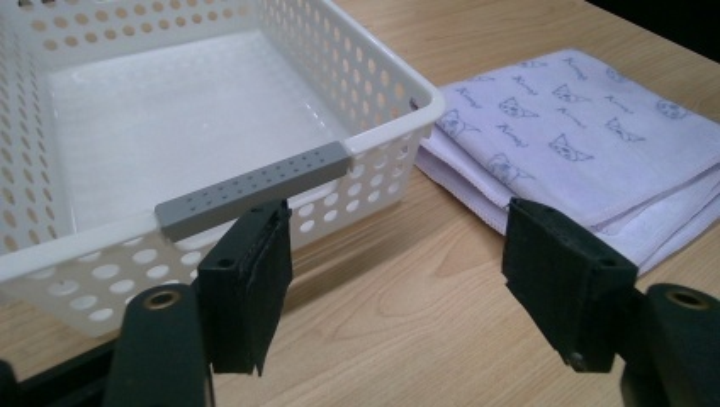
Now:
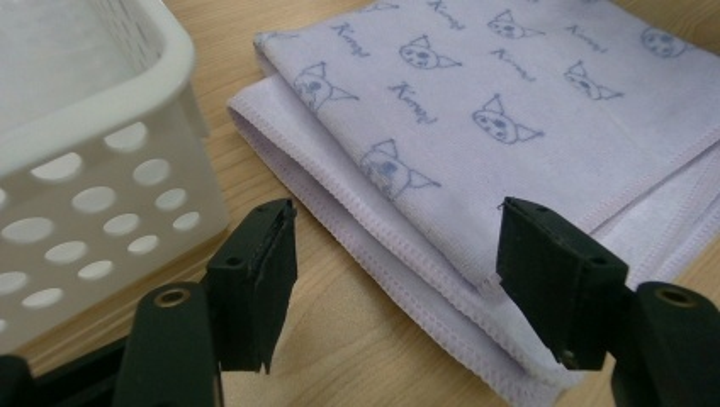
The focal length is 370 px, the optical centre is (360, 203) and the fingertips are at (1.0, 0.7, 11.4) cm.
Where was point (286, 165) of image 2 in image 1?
[433, 167]
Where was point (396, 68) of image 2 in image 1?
[499, 115]
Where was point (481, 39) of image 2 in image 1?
[549, 101]
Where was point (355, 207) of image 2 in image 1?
[484, 188]
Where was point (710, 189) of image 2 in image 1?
[703, 198]
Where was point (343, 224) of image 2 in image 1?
[474, 199]
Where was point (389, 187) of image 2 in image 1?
[507, 176]
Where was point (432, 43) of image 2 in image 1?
[518, 102]
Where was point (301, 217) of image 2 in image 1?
[441, 198]
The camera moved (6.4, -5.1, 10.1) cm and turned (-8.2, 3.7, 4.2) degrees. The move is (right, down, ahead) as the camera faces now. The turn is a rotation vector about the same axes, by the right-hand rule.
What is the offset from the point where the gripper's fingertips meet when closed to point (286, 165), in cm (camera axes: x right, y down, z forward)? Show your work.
In image 1: (433, 167)
Lens distortion: small
With the camera's turn undone = (433, 167) rotated by (8.2, -3.7, -4.2) degrees = (405, 109)
Shift in x = 405 - 286 = 119 px
Pixels from centre = 405 - 360 = 45 px
Depth = (focal length · move right - pixels from centre · move ahead) / shift = (370 · 6.4 - 45 · 10.1) / 119 = (2368 - 454.5) / 119 = 1913.5 / 119 = 16.1 cm
Right of the camera = (x - centre x) · depth / focal length = (286 - 360) · 16.1 / 370 = -3.2 cm
Down from the camera = (y - centre y) · depth / focal length = (165 - 203) · 16.1 / 370 = -1.7 cm
From the fingertips = (right, down, depth) - fingertips = (-3.2, -1.7, 16.1) - (1.0, 0.7, 11.4) = (-4.2, -2.4, 4.7) cm
Is that point where the fingertips would close? no
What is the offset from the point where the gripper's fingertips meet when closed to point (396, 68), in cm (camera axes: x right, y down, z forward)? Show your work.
In image 1: (499, 115)
Lens distortion: small
With the camera's turn undone = (499, 115) rotated by (8.2, -3.7, -4.2) degrees = (469, 50)
Shift in x = 469 - 396 = 73 px
Pixels from centre = 469 - 360 = 109 px
Depth = (focal length · move right - pixels from centre · move ahead) / shift = (370 · 6.4 - 109 · 10.1) / 73 = (2368 - 1100.9) / 73 = 1267.1 / 73 = 17.4 cm
Right of the camera = (x - centre x) · depth / focal length = (396 - 360) · 17.4 / 370 = 1.7 cm
Down from the camera = (y - centre y) · depth / focal length = (68 - 203) · 17.4 / 370 = -6.3 cm
From the fingertips = (right, down, depth) - fingertips = (1.7, -6.3, 17.4) - (1.0, 0.7, 11.4) = (0.7, -7.0, 6.0) cm
Is that point where the fingertips would close? no
